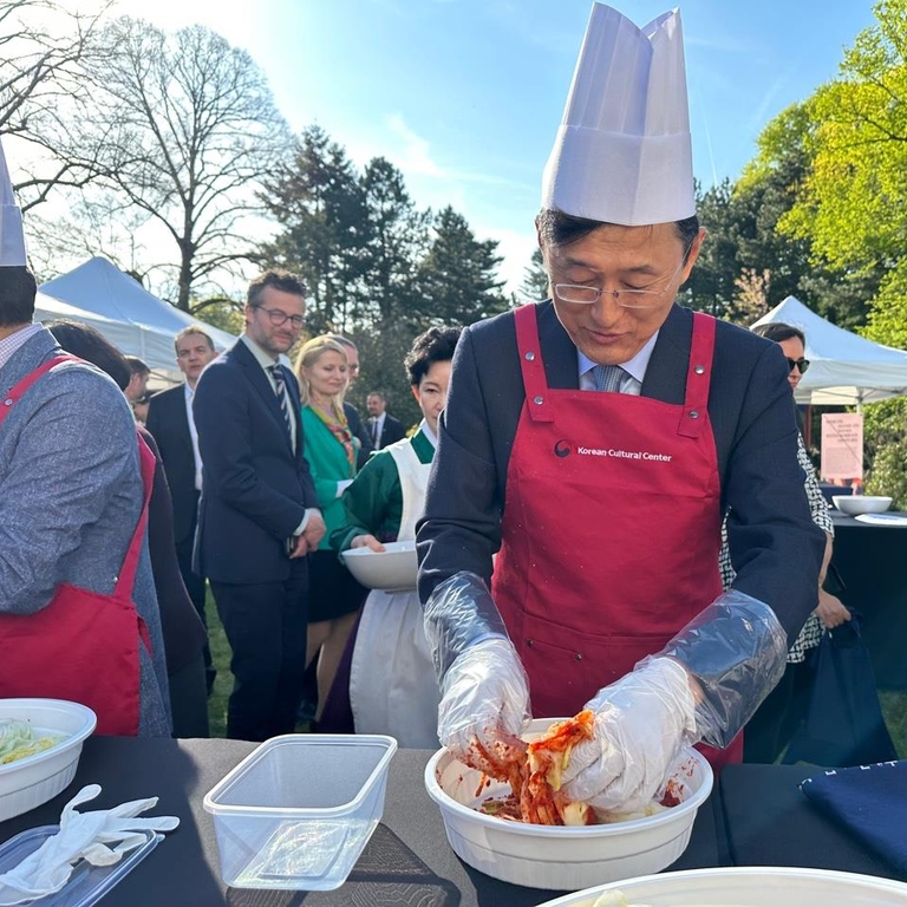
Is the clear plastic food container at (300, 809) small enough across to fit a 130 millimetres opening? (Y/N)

N

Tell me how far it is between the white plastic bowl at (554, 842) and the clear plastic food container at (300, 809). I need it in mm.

about 230 millimetres

